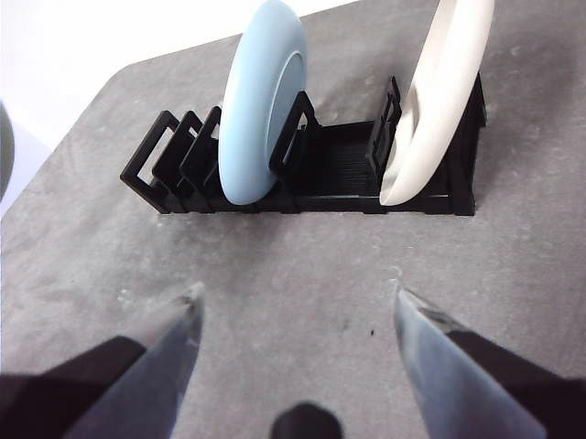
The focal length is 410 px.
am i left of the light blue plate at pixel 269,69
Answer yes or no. no
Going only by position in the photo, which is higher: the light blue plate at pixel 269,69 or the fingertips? The light blue plate at pixel 269,69 is higher in the photo.
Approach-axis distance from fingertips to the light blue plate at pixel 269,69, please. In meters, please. Estimated 0.238 m.
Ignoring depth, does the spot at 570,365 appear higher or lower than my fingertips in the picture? The spot at 570,365 is lower in the picture.
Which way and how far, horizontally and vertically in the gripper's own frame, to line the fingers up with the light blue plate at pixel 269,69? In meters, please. Move the gripper 0.024 m to the left and 0.064 m up.
